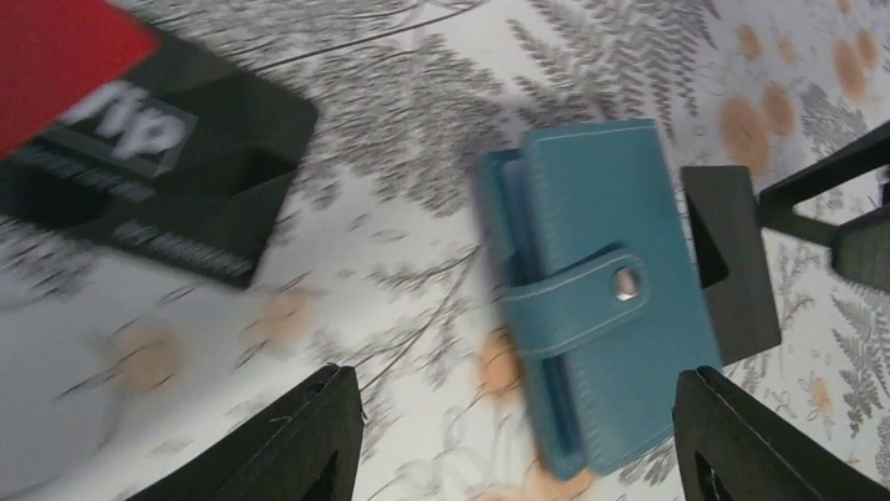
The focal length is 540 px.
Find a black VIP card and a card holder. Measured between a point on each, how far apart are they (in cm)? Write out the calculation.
Black VIP card: pixel (153, 176), depth: about 12.2 cm
Card holder: pixel (601, 304), depth: about 16.2 cm
Difference in the image plane: about 11.5 cm
Depth difference = 16.2 - 12.2 = 4.0 cm
Total distance = sqrt(difference in the image plane^2 + depth difference^2) = sqrt(11.5^2 + 4.0^2) = 12.2 cm
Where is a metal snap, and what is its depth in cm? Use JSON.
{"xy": [626, 279], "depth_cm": 16.8}
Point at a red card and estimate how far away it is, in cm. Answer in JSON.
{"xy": [62, 42], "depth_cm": 11.7}
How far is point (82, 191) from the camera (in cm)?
11.4
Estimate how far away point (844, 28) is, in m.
0.357
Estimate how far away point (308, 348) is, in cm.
13.4
